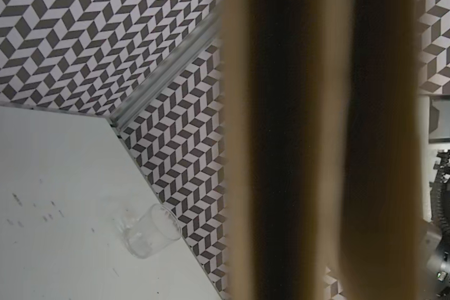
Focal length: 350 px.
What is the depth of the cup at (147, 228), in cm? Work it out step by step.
Physical span ≈ 6.6 cm
Edge pixels: (140, 217), (162, 248)
Apparent span = √((162 − 140)² + (248 − 217)²) = 38 px
Distance from the camera = focal length × physical span ÷ apparent span = 350 × 6.6 ÷ 38 = 60.8 cm
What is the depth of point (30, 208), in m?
0.522
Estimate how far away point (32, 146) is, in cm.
56.9
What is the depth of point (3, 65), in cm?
52.9
